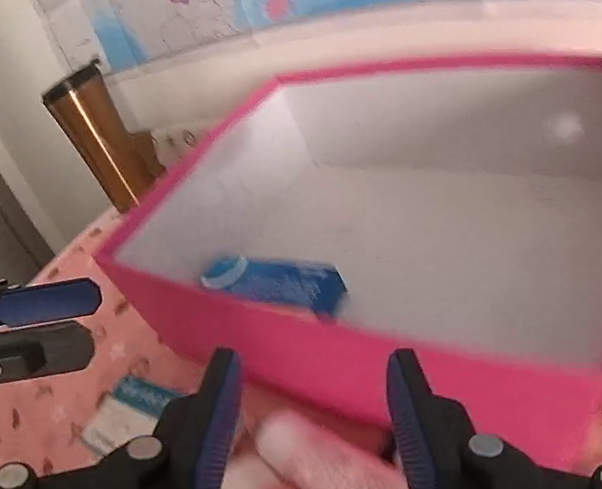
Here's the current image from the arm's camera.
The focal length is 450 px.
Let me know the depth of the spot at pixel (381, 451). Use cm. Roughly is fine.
20 cm.

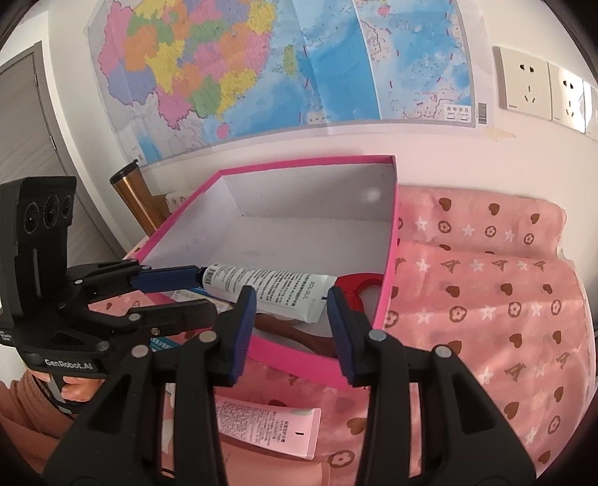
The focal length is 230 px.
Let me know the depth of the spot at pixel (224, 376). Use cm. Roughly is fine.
6 cm.

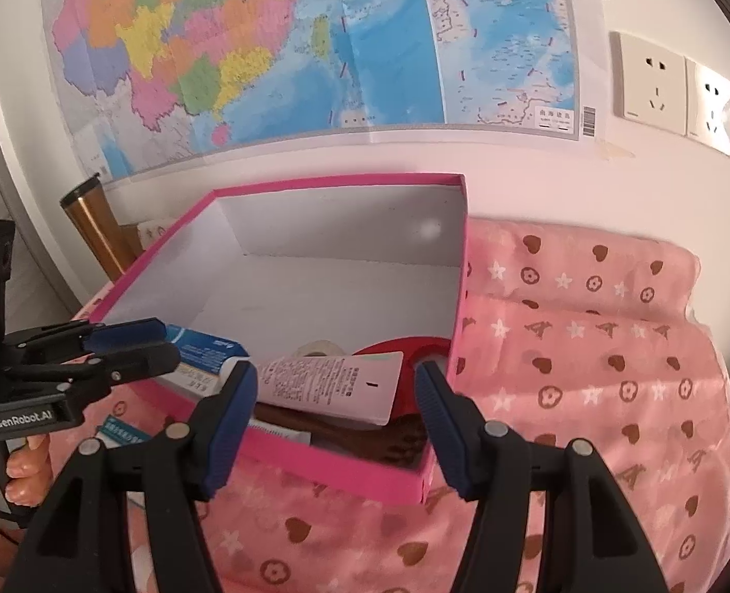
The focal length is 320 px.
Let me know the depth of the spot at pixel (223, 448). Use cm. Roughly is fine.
7 cm.

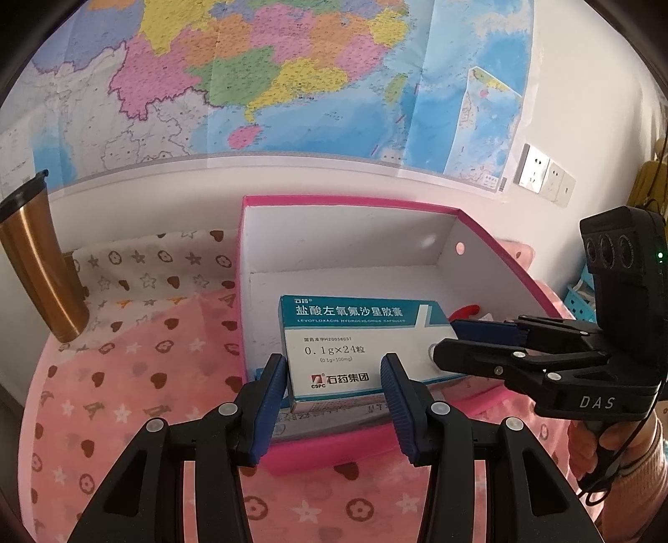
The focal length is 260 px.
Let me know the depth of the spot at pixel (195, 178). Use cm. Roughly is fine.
24 cm.

